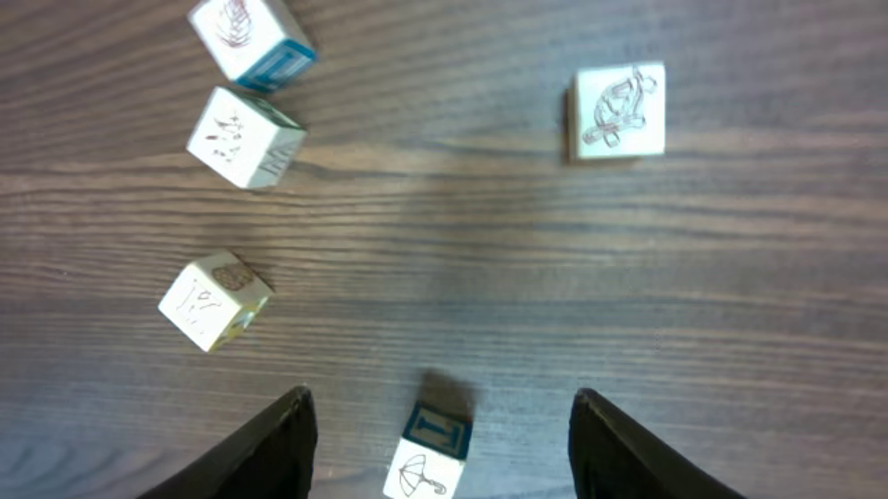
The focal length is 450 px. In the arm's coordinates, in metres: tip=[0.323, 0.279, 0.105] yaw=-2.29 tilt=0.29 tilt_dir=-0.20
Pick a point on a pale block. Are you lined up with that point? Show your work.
Pale block: at (214, 300)
Spot straight below the gripper: (478, 283)
Error right in the picture ≈ -0.112 m
Error up in the picture ≈ -0.005 m
Picture right, in the arm's axes = (cos(yaw), sin(yaw)) = (cos(-2.29), sin(-2.29)) = (-0.659, -0.752)
Picture up, in the arm's axes = (-sin(yaw), cos(yaw)) = (0.752, -0.659)
Move = error right × picture right + error up × picture up = -0.112 × (-0.659, -0.752) + (-0.005) × (0.752, -0.659) = (0.070, 0.088) m
Target = tip + move = (0.323, 0.279) + (0.070, 0.088) = (0.393, 0.367) m
Distance to move = √(0.070² + 0.088²) = 0.112 m
Lined up (within 0.02 m)? 0.112 ≥ 0.02, so no
